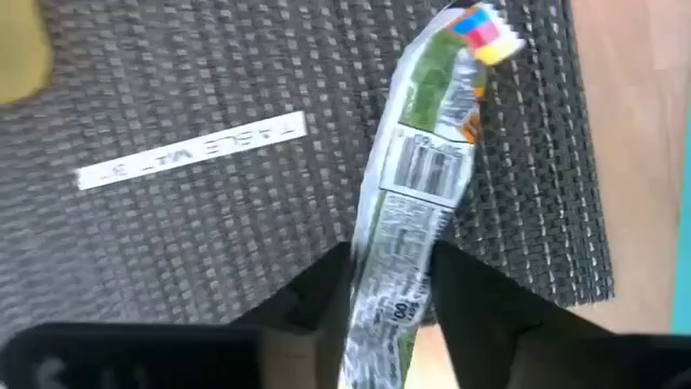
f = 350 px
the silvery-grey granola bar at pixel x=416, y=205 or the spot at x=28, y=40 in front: The silvery-grey granola bar at pixel x=416, y=205.
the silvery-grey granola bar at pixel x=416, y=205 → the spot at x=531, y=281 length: 6.3 cm.
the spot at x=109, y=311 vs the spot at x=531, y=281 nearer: The spot at x=531, y=281.
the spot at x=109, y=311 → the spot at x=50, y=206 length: 5.1 cm.
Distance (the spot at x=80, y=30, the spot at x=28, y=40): 1.9 cm.
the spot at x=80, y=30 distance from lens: 13.7 cm.
